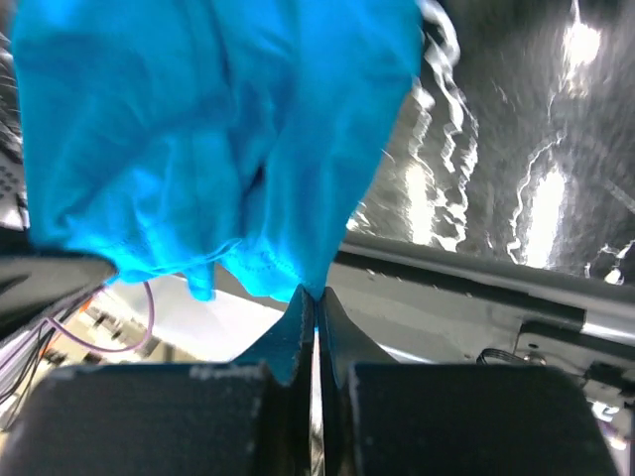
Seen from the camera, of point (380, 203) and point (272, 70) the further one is point (380, 203).
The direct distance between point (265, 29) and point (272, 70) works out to 0.017 m.
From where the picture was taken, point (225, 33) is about 0.173 m away.
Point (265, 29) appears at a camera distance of 0.168 m.
